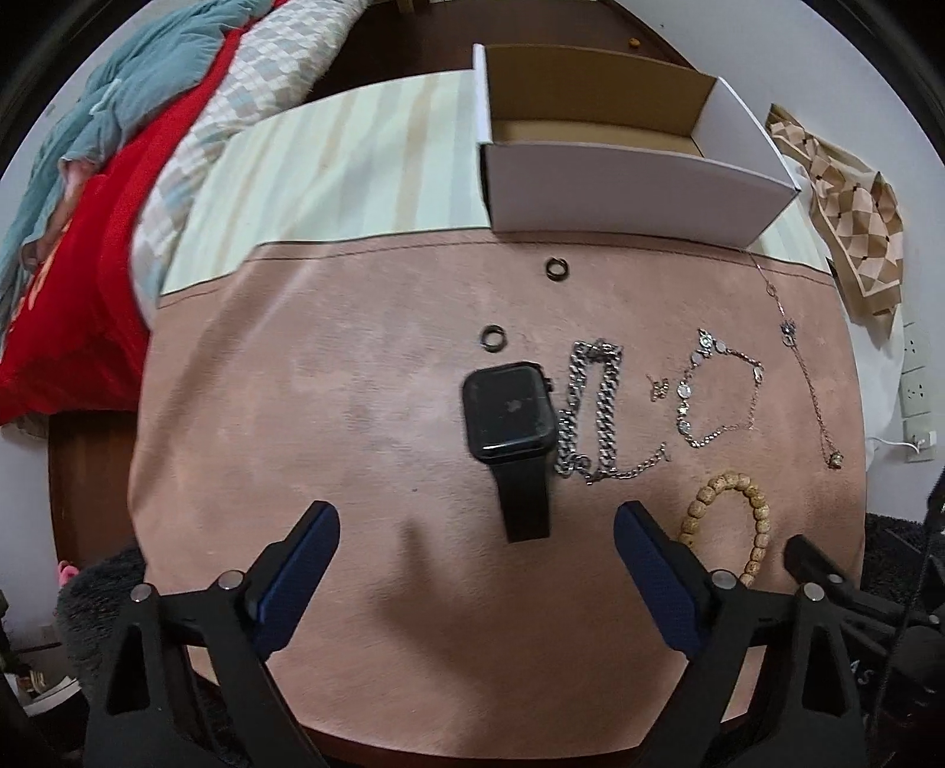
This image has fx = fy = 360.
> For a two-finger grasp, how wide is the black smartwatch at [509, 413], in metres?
Approximately 0.03 m.
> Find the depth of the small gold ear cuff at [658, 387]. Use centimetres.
Around 17 cm.
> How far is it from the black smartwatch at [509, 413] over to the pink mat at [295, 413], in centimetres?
Approximately 13 cm.
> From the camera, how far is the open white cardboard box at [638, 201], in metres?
It's about 0.16 m away.
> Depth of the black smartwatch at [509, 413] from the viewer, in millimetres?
131 mm from the camera.
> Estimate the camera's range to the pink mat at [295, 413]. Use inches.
Its depth is about 7 in.
